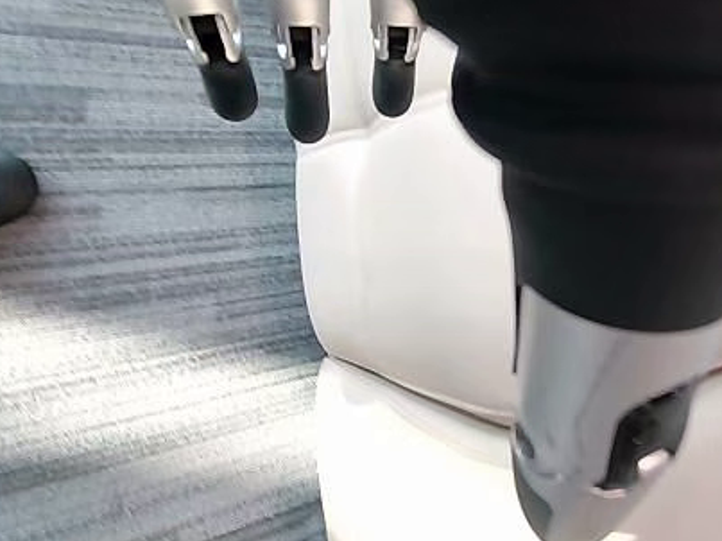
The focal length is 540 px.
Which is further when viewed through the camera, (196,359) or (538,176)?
(196,359)

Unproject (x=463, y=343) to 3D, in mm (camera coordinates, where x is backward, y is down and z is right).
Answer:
(-347, 46, 66)

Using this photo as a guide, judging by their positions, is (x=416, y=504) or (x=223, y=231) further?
(x=223, y=231)

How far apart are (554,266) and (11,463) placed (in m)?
0.62

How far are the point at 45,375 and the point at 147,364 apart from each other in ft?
0.30

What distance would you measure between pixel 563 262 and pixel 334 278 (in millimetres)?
427

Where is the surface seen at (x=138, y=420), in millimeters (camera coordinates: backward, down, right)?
(-594, 154, -230)

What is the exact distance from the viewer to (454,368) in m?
0.36

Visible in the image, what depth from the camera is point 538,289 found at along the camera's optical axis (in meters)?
0.07

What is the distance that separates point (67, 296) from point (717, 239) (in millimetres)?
602

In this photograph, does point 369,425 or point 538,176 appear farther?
point 369,425

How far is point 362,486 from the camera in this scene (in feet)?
1.60

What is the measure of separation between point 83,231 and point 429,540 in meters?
0.43

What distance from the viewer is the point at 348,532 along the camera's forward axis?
20.95 inches

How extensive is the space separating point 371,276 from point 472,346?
0.352 ft

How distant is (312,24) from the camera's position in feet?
0.47

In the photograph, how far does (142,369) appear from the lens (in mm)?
593

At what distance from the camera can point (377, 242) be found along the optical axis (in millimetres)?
405

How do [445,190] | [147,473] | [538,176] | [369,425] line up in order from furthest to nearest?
[147,473] → [369,425] → [445,190] → [538,176]

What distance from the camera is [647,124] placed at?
0.05m

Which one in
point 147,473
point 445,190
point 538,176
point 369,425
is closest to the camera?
point 538,176

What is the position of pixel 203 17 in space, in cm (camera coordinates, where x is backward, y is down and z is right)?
(-13.6, -6.5, -4.0)

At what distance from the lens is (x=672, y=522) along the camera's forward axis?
0.34 m
